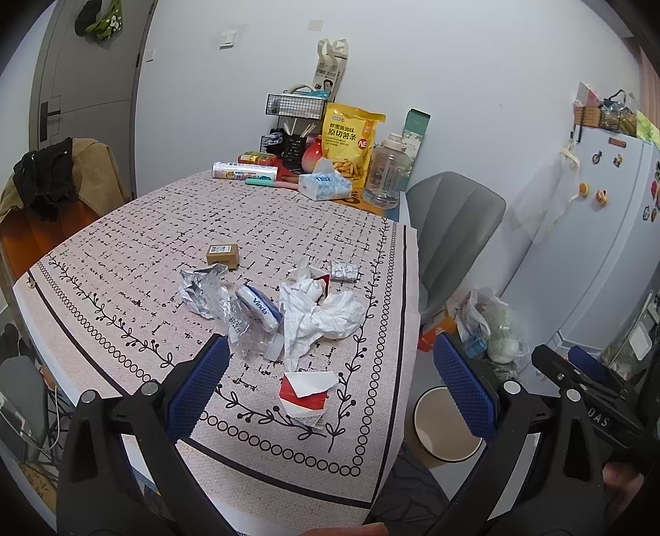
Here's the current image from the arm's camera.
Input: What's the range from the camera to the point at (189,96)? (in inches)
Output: Around 42.8 in.
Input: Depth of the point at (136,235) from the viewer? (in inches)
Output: Around 15.2 in.
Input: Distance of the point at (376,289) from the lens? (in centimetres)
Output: Around 41.6 cm.
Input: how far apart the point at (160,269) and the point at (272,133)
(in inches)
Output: Around 37.2 in.
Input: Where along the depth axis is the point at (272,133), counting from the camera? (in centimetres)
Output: Around 104.9 cm.
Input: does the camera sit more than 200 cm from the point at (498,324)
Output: Nope.
